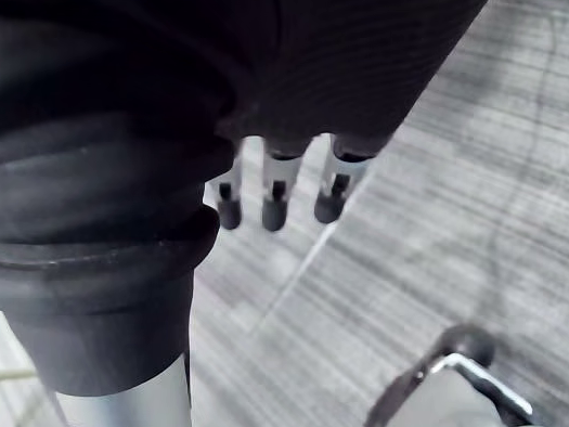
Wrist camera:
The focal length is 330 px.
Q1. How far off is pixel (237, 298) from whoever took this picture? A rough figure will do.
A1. 0.55 metres

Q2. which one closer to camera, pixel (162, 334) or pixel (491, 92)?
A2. pixel (162, 334)

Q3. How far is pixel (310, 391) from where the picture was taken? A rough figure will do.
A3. 0.47 metres

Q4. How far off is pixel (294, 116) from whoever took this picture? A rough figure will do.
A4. 0.10 metres

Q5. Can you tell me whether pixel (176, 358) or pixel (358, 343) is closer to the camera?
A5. pixel (176, 358)

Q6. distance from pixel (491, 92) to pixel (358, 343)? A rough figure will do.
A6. 0.38 metres

